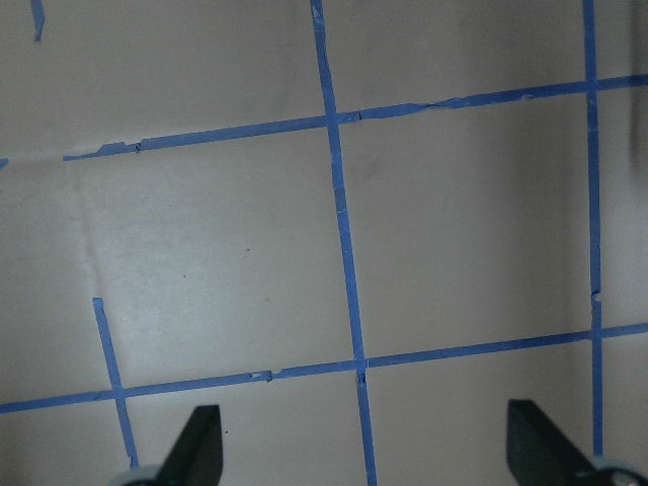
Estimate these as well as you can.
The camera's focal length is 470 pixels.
The distance from the camera to pixel column 180, row 210 comes out to 441 mm.
Pixel column 539, row 219 has a depth from the camera of 447 mm.
In terms of distance to the camera, between pixel column 299, row 32 and pixel column 8, row 437 the larger belongs to pixel column 8, row 437.
